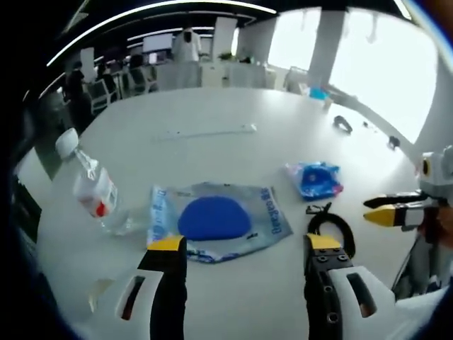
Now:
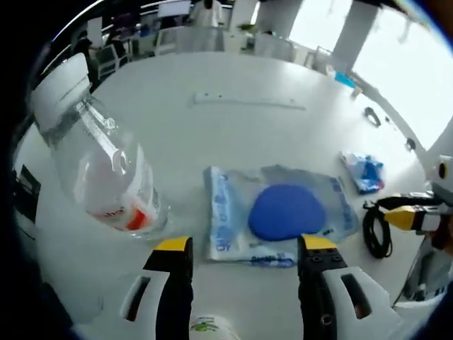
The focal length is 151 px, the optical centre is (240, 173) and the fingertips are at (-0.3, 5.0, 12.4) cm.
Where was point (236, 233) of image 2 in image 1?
[168, 233]
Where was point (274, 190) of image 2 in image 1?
[200, 202]
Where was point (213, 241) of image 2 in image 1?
[150, 234]
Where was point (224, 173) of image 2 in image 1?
[164, 189]
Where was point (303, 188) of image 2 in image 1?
[229, 199]
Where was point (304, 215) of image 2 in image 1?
[226, 221]
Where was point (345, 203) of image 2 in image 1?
[273, 209]
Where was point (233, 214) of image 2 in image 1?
[168, 220]
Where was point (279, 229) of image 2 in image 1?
[201, 231]
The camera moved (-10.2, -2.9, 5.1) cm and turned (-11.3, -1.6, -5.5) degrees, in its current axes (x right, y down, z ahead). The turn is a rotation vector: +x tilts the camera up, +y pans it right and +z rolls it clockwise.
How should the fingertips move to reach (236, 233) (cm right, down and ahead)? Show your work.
In image 1: (168, 233)
Lens distortion: too large to triangulate
Estimated depth ~ 15.6 cm
Right of the camera ~ -0.4 cm
Down from the camera ~ 6.5 cm
Offset = (right, down, depth) - fingertips = (-0.4, 6.5, 15.6) - (-0.3, 5.0, 12.4) = (-0.1, 1.5, 3.2) cm
Between the fingers? no
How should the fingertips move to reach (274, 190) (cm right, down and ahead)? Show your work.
In image 1: (200, 202)
Lens distortion: small
With the camera's turn undone = (200, 202) rotated by (11.3, 1.6, 5.5) degrees = (204, 168)
Shift in x = 204 - 274 = -70 px
Pixels from centre = 204 - 240 = -36 px
Depth = (focal length * move right - pixels from centre * move ahead) / shift = (151 * (-10.2) - (-36) * 5.1) / (-70) = (-1540.2 - (-183.6)) / (-70) = -1356.6 / (-70) = 19.4 cm
Right of the camera = (x - centre x) * depth / focal length = (274 - 240) * 19.4 / 151 = 4.4 cm
Down from the camera = (y - centre y) * depth / focal length = (190 - 173) * 19.4 / 151 = 2.2 cm
Offset = (right, down, depth) - fingertips = (4.4, 2.2, 19.4) - (-0.3, 5.0, 12.4) = (4.7, -2.8, 7.0) cm
Between the fingers? no
